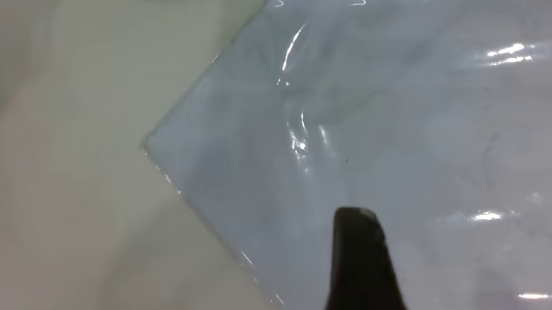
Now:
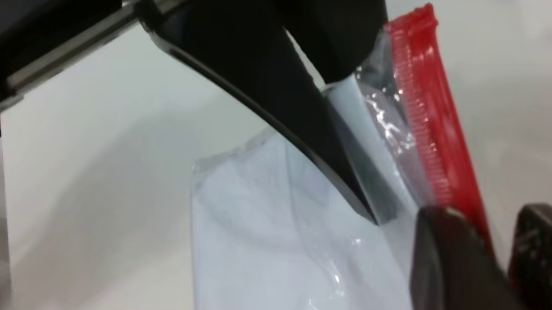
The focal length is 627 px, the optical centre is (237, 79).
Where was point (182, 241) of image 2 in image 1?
[53, 135]
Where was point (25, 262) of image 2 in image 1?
out of view
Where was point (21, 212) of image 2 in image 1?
out of view
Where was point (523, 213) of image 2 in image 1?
on the gripper
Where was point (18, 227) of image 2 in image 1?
out of view
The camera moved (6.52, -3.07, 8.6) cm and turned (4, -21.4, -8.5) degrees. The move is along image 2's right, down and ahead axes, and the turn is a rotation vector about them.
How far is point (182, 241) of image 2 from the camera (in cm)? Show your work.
Same point in image 1: (53, 135)
Lens distortion: small
Without the rotation = (53, 135) rotated by (-4, 21.4, 8.5) degrees = (282, 167)
Disparity in x = 282 - 182 = 100 px
Pixels from centre = 282 - 237 = 45 px
Depth = (focal length * move right - pixels from centre * move ahead) / disparity = (627 * 6.52 - 45 * 8.6) / 100 = (4088.04 - 387) / 100 = 3701.04 / 100 = 37.0 cm
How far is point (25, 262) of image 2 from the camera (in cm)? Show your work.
Same point in image 1: out of view, so can't triangulate
Depth ≈ 46.7 cm
